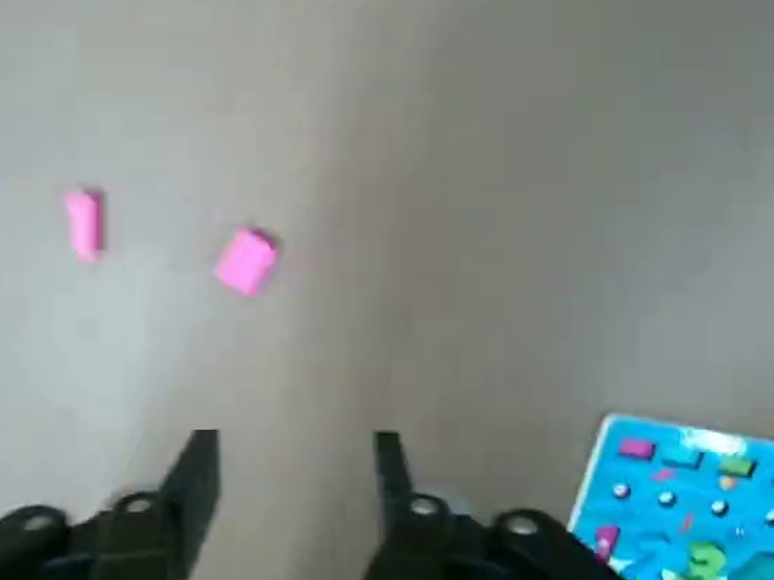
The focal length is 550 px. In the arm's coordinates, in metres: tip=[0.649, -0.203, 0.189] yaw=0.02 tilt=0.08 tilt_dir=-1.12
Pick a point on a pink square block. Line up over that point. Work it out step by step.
Pink square block: pixel (247, 259)
Spot straight below the gripper: (308, 298)
Error right in the picture ≈ -0.035 m
Error up in the picture ≈ 0.028 m
Picture right, in the arm's axes = (cos(yaw), sin(yaw)) = (cos(0.02), sin(0.02)) = (1.000, 0.020)
Picture up, in the arm's axes = (-sin(yaw), cos(yaw)) = (-0.020, 1.000)
Move = error right * picture right + error up * picture up = -0.035 * (1.000, 0.020) + 0.028 * (-0.020, 1.000) = (-0.036, 0.027) m
Target = tip + move = (0.649, -0.203) + (-0.036, 0.027) = (0.613, -0.176) m
Distance to move = sqrt((-0.036)^2 + 0.027^2) = 0.045 m
Lined up to begin with (within 0.02 m)? 0.045 >= 0.02, so no
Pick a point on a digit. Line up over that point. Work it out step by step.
Digit: pixel (707, 556)
Spot straight below the gripper: (308, 298)
Error right in the picture ≈ 0.280 m
Error up in the picture ≈ -0.190 m
Picture right, in the arm's axes = (cos(yaw), sin(yaw)) = (cos(0.02), sin(0.02)) = (1.000, 0.020)
Picture up, in the arm's axes = (-sin(yaw), cos(yaw)) = (-0.020, 1.000)
Move = error right * picture right + error up * picture up = 0.280 * (1.000, 0.020) + (-0.190) * (-0.020, 1.000) = (0.284, -0.184) m
Target = tip + move = (0.649, -0.203) + (0.284, -0.184) = (0.933, -0.387) m
Distance to move = sqrt(0.284^2 + (-0.184)^2) = 0.338 m
Lined up to begin with (within 0.02 m)? 0.338 >= 0.02, so no
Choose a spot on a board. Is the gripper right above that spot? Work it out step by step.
Board: pixel (676, 497)
Spot straight below the gripper: (308, 298)
Error right in the picture ≈ 0.255 m
Error up in the picture ≈ -0.145 m
Picture right, in the arm's axes = (cos(yaw), sin(yaw)) = (cos(0.02), sin(0.02)) = (1.000, 0.020)
Picture up, in the arm's axes = (-sin(yaw), cos(yaw)) = (-0.020, 1.000)
Move = error right * picture right + error up * picture up = 0.255 * (1.000, 0.020) + (-0.145) * (-0.020, 1.000) = (0.258, -0.140) m
Target = tip + move = (0.649, -0.203) + (0.258, -0.140) = (0.907, -0.343) m
Distance to move = sqrt(0.258^2 + (-0.140)^2) = 0.294 m
Lined up (within 0.02 m)? 0.294 >= 0.02, so no
